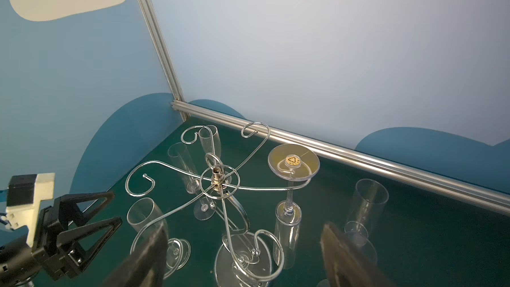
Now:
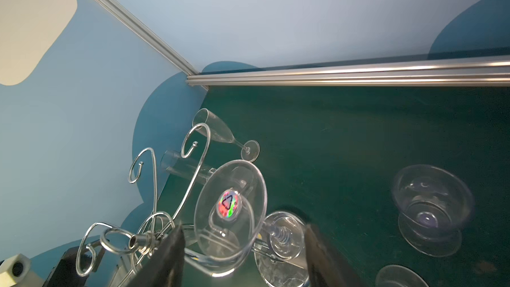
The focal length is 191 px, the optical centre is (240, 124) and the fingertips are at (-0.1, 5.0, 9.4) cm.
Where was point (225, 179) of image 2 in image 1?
[289, 149]
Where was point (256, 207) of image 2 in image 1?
[311, 165]
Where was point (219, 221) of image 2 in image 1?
[287, 166]
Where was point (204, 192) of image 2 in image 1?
[273, 154]
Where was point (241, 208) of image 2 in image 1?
[301, 164]
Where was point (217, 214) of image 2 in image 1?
[286, 163]
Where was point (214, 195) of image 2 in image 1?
[281, 156]
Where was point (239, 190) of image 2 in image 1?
[299, 156]
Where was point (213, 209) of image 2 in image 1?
[282, 162]
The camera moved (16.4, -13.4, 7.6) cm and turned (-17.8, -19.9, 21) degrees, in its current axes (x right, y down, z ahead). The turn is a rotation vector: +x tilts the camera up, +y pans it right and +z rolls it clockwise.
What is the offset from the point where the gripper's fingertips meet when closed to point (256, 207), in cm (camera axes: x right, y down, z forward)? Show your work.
In image 1: (311, 165)
Lens distortion: small
Corrected for the turn = (311, 165) rotated by (17.8, 19.9, -21) degrees = (403, 59)
Parallax in y = 59 - 207 = -148 px
Pixels from centre = 59 - 124 = -65 px
Depth = (focal length * move down - pixels from centre * move ahead) / parallax = (191 * (-13.4) - (-65) * 7.6) / (-148) = (-2559.4 - (-494)) / (-148) = -2065.4 / (-148) = 14.0 cm
Right of the camera ≈ 1.2 cm
Down from the camera ≈ 5.7 cm
From the fingertips = (right, down, depth) - fingertips = (1.2, 5.7, 14.0) - (-0.1, 5.0, 9.4) = (1.3, 0.7, 4.6) cm
Would the fingertips close on that exact spot? no
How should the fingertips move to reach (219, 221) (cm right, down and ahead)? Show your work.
In image 1: (287, 166)
Lens distortion: small
Corrected for the turn = (287, 166) rotated by (17.8, 19.9, -21) degrees = (369, 72)
Parallax in x = 369 - 219 = 150 px
Pixels from centre = 369 - 240 = 129 px
Depth = (focal length * move right - pixels from centre * move ahead) / parallax = (191 * 16.4 - 129 * 7.6) / 150 = (3132.4 - 980.4) / 150 = 2152 / 150 = 14.3 cm
Right of the camera ≈ -1.5 cm
Down from the camera ≈ 6.8 cm
From the fingertips = (right, down, depth) - fingertips = (-1.5, 6.8, 14.3) - (-0.1, 5.0, 9.4) = (-1.4, 1.8, 4.9) cm
Would the fingertips close on that exact spot? no
